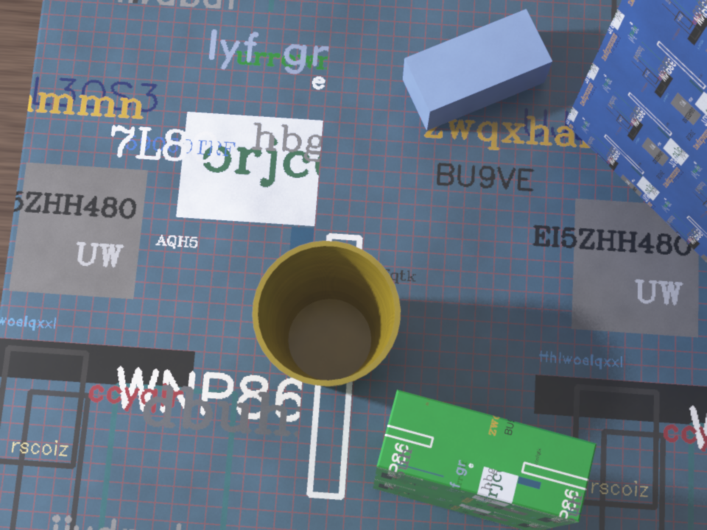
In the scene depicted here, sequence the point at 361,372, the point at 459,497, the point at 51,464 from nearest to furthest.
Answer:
the point at 459,497 → the point at 361,372 → the point at 51,464

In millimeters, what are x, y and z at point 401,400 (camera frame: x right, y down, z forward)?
(22, 63, 589)

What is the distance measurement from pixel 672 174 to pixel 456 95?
13.6cm

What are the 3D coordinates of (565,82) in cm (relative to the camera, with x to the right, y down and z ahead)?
(13.4, -11.6, 80.1)

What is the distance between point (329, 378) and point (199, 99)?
0.197 meters

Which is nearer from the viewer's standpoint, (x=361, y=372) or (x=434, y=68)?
(x=361, y=372)

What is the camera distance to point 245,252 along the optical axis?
2.546 feet

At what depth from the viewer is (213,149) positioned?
2.597 ft

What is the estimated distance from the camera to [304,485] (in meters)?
0.743

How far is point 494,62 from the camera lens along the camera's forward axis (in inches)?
30.22

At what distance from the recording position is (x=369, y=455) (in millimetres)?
747

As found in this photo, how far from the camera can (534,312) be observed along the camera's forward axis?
766mm

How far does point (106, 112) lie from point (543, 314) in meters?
0.300

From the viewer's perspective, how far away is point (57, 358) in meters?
0.761

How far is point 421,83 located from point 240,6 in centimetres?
13.7

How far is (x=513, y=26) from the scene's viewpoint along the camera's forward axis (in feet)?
2.536

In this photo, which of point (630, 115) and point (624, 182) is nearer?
point (630, 115)

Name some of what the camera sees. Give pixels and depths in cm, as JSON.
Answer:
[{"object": "block", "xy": [476, 69], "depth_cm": 76.7}, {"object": "cup", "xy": [326, 313], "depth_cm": 76.3}]
